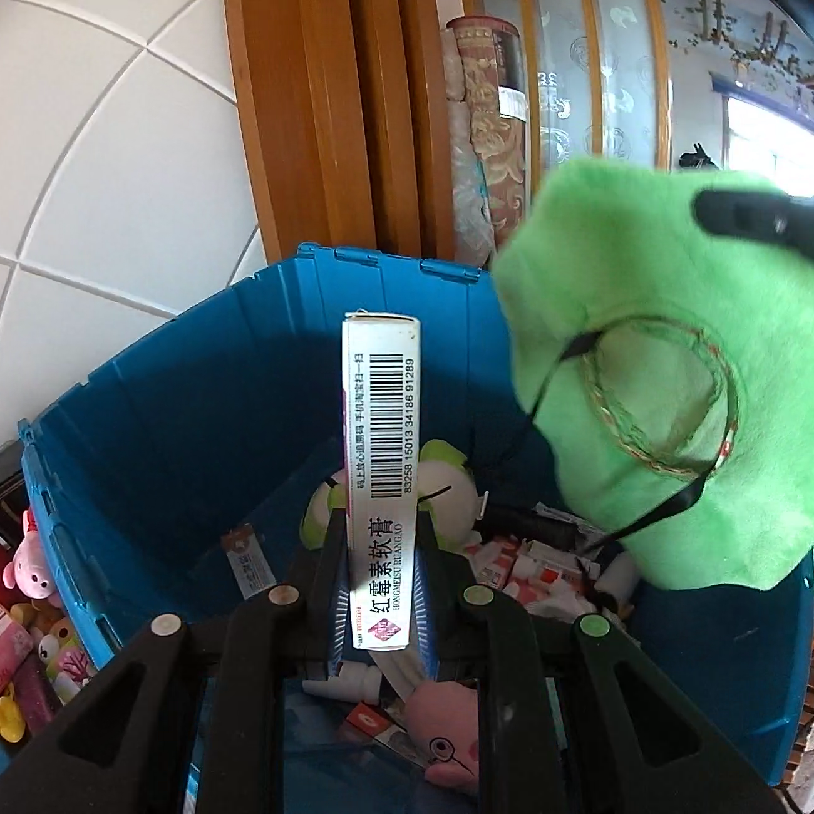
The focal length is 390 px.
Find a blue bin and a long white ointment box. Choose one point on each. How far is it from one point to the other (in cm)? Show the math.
Blue bin: pixel (141, 426), depth ≈ 34.8 cm
Long white ointment box: pixel (382, 439), depth ≈ 9.1 cm
Offset in the image plane ≈ 24.6 cm
Depth offset = 34.8 − 9.1 = 25.7 cm
Distance = √(offset in the image plane² + depth offset²) = √(24.6² + 25.7²) = 35.6 cm
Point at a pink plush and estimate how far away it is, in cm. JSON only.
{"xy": [448, 746], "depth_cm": 20.4}
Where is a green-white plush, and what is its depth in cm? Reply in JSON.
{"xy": [441, 495], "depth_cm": 32.2}
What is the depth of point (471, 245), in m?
0.88
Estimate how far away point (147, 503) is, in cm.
37.3
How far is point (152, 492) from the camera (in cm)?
37.5
